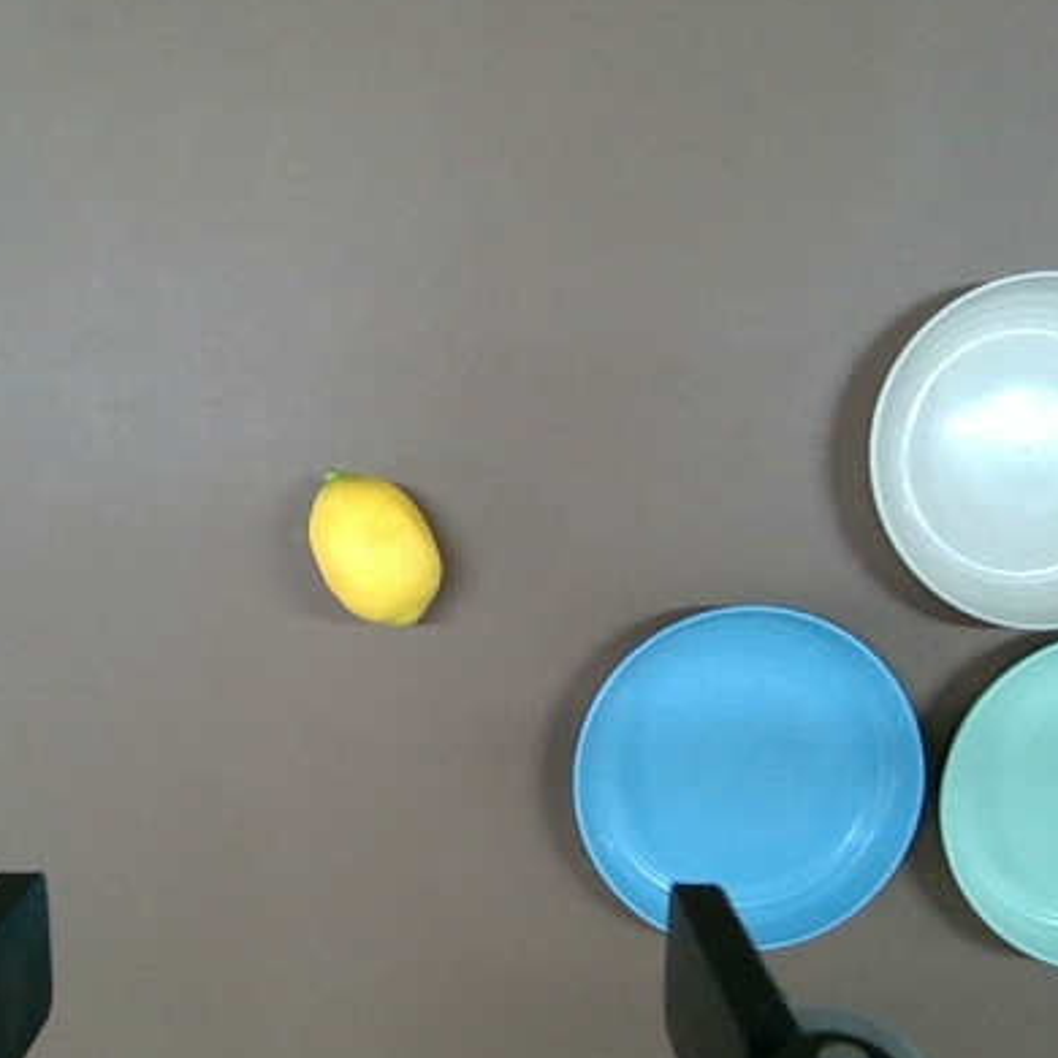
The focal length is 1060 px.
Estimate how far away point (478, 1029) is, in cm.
62.9
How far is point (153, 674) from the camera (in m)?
0.616
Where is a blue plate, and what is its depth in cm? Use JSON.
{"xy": [752, 744], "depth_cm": 61.1}
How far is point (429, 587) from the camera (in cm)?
56.4
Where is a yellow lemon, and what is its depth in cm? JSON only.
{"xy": [373, 541], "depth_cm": 54.8}
